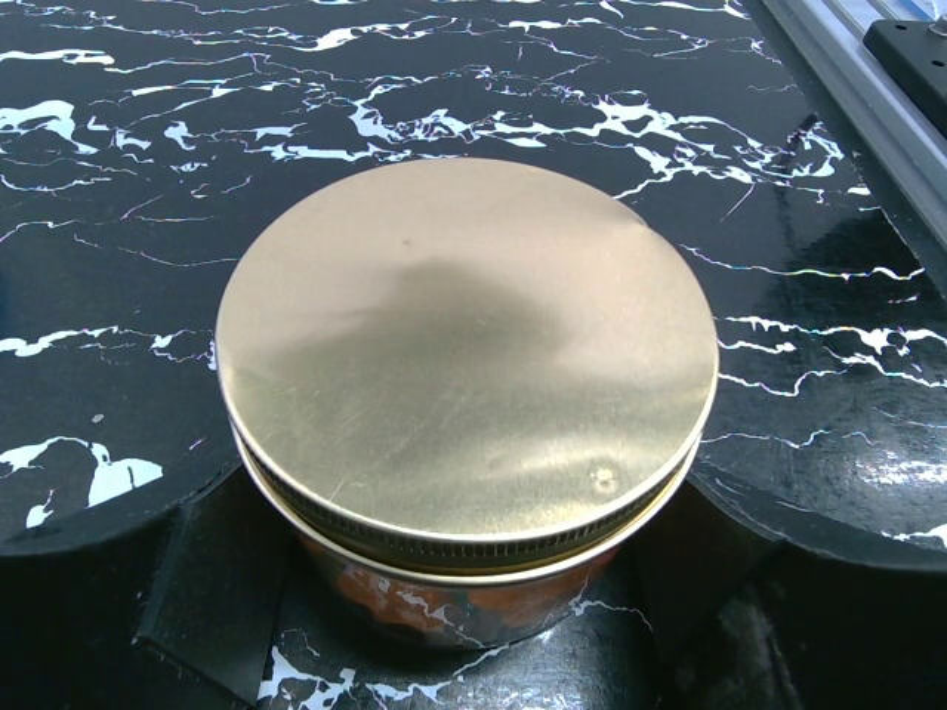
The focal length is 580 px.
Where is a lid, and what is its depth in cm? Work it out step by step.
Pixel: (468, 354)
Edges: (222, 385), (714, 339)
Size in pixels = √((714 − 222)² + (385 − 339)²) = 494 px
Real size ≈ 7.6 cm
Distance from the camera = focal length × real size ÷ size in pixels = 580 × 7.6 ÷ 494 = 8.9 cm
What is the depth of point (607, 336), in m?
0.09
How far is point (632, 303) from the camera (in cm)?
9.5
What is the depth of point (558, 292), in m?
0.10
